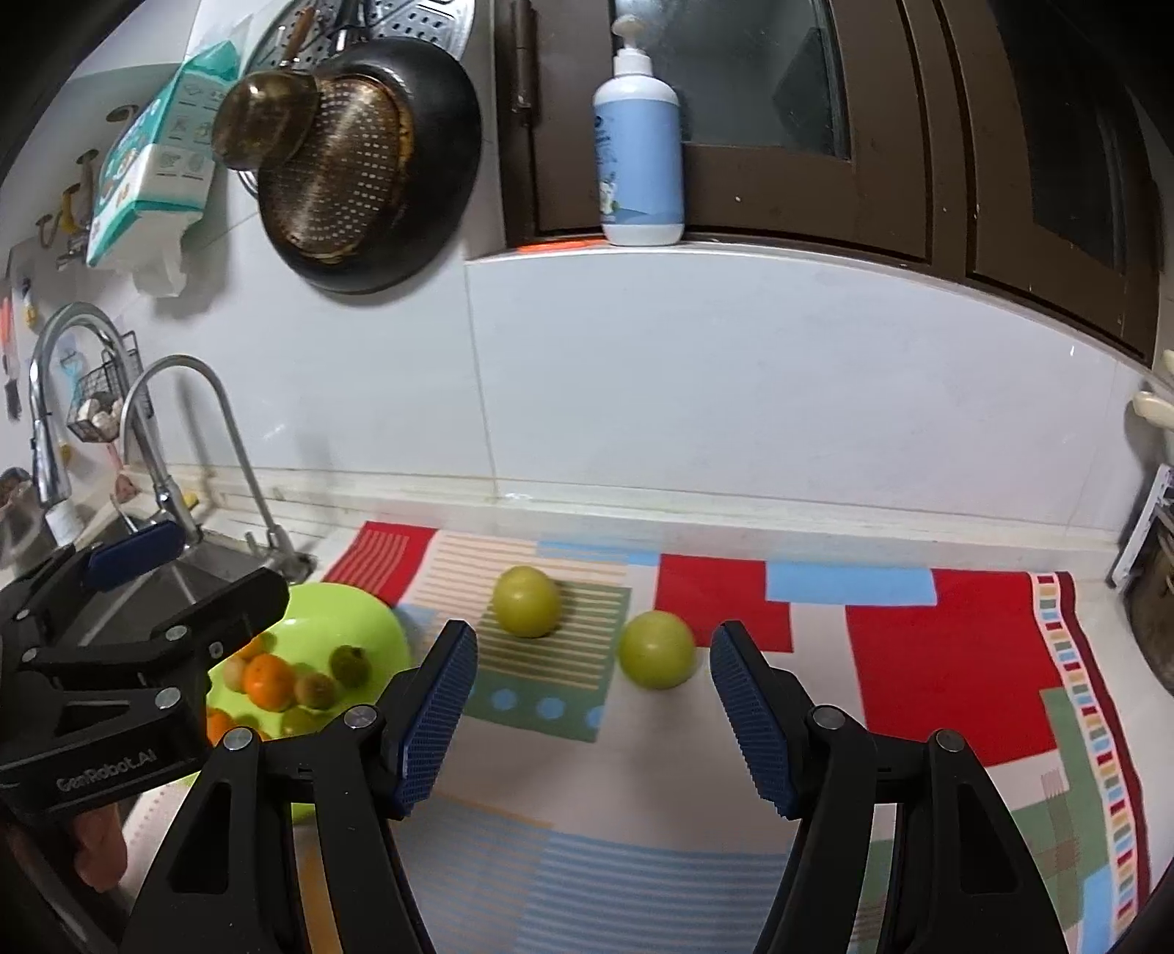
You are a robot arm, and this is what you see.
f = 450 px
- From this photo, how wide is the green tomato at (658,650) in millimetres?
- roughly 47mm
- So how far away from us is the lime-green plastic plate in this picture in millimetres?
- Its depth is about 310mm.
- Taking depth into account, what's the distance between the green tomato at (658,650) and the lime-green plastic plate at (323,617) in millimetres?
- Roughly 262mm.
- Length of the straight line joining the chrome tap at (279,555) and the orange at (271,677) in millimetres?
- Roughly 183mm.
- How far is the chrome tap at (279,555) from where the picture was taken in millimetres?
- 370mm from the camera.
